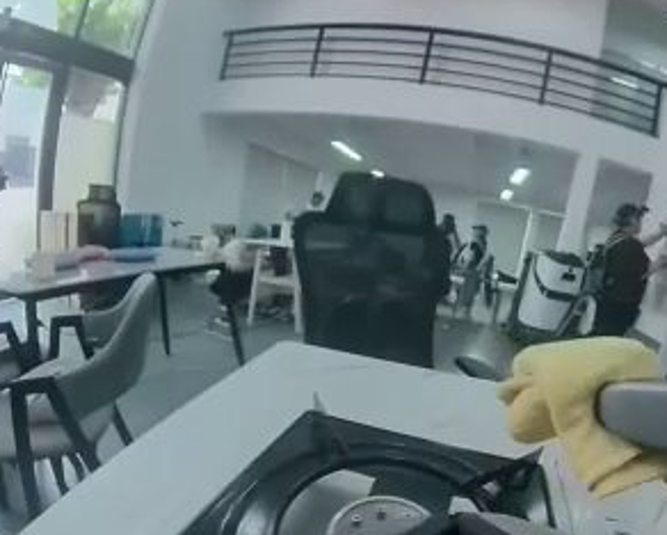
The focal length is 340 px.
At which pixel can you see the cloth, and how far away, in feet?
(x=588, y=401), 0.4 feet
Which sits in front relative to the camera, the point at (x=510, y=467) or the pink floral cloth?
Not in this picture
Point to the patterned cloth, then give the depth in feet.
Can't see any patterned cloth
